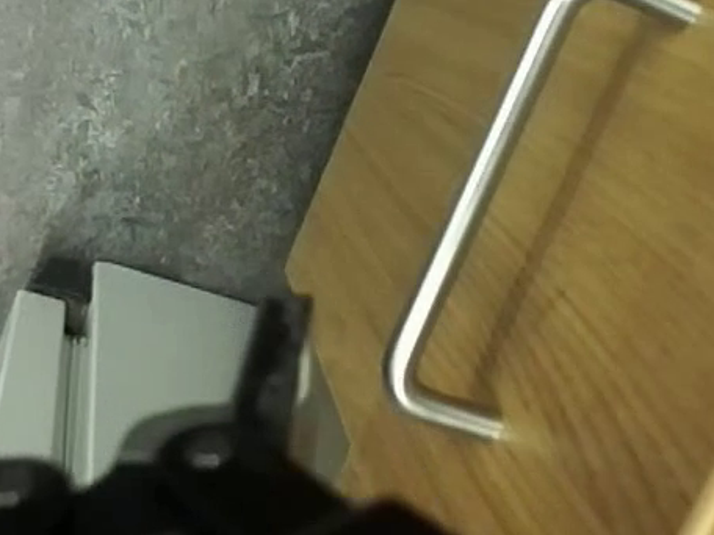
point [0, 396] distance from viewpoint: 29.8in
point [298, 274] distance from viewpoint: 34.2in
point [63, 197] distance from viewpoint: 38.1in
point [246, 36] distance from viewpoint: 37.3in
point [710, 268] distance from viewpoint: 8.3in
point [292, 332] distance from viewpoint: 5.7in
